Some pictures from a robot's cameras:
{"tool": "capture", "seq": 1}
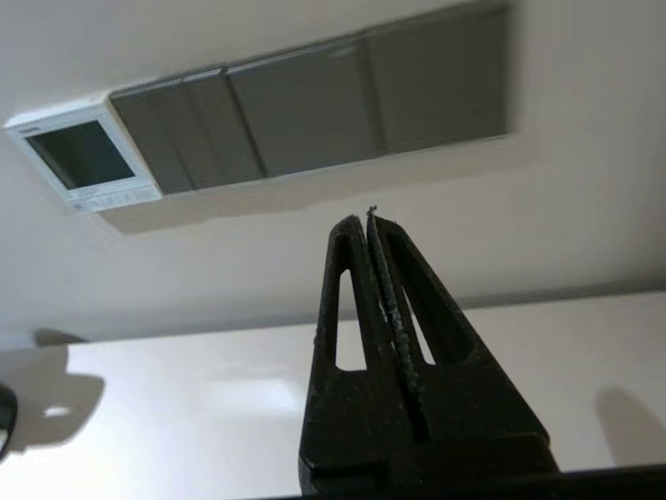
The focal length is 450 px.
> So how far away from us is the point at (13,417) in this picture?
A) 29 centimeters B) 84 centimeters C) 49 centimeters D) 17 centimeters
C
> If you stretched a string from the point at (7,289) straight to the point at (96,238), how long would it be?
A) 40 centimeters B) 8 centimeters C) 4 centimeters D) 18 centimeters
D
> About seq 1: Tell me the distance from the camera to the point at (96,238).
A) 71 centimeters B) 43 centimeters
B
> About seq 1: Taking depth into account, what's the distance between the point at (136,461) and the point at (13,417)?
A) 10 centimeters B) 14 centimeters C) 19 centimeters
C
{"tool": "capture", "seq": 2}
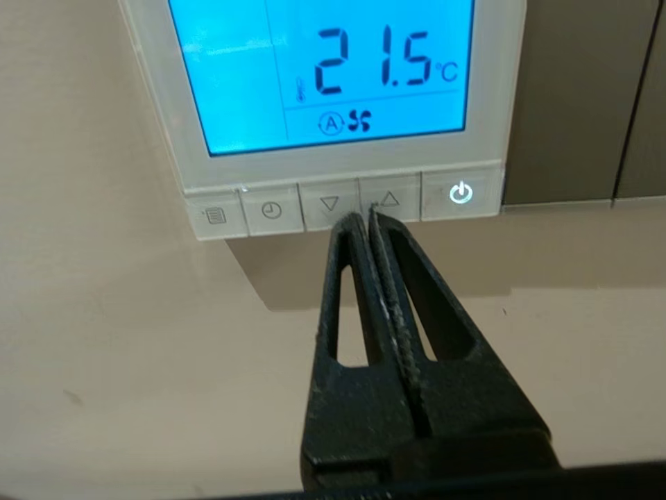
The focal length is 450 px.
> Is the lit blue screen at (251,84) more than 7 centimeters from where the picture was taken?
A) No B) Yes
B
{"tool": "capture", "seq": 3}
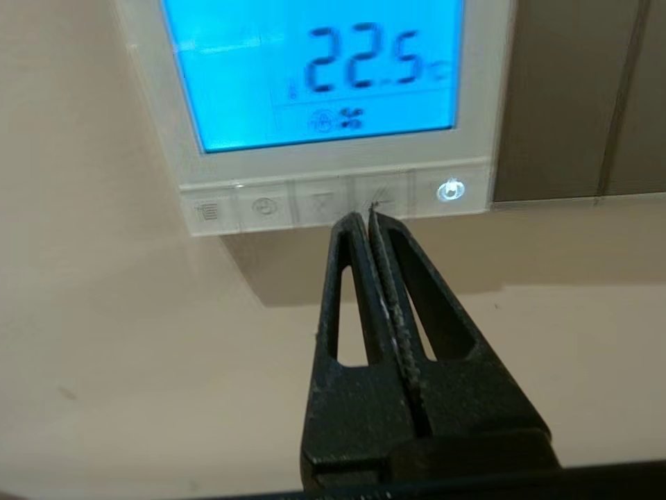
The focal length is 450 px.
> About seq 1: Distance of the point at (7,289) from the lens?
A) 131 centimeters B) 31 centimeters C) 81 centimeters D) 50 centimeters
D
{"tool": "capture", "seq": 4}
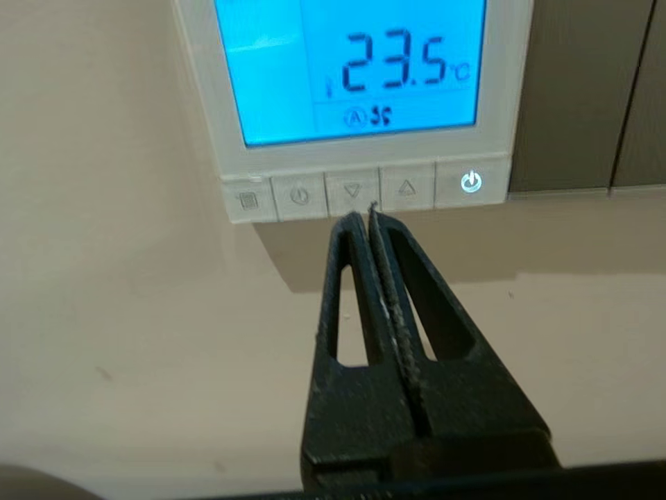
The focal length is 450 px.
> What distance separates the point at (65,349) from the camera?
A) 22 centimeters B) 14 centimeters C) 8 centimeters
A
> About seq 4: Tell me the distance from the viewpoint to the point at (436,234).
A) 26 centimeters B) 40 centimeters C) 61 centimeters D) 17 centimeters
D
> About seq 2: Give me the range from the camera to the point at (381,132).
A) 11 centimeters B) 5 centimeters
A
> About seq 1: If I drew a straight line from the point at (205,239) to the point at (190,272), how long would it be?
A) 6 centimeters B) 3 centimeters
A
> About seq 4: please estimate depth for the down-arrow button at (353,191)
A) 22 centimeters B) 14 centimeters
B
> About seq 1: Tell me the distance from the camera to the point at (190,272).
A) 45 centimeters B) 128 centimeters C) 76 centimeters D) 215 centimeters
A
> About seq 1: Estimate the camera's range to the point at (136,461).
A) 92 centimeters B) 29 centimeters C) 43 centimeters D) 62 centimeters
C
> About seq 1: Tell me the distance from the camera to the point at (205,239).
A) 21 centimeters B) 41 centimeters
B
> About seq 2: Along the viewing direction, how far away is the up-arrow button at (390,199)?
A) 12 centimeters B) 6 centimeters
A
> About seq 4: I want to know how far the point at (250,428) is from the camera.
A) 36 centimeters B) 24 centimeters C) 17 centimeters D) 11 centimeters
B
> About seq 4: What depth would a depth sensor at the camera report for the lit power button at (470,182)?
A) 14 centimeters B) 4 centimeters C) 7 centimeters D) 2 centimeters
A
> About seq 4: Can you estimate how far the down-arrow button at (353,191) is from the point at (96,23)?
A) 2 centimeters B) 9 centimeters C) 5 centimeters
B
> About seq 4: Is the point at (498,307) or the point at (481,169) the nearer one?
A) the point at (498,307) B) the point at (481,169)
B
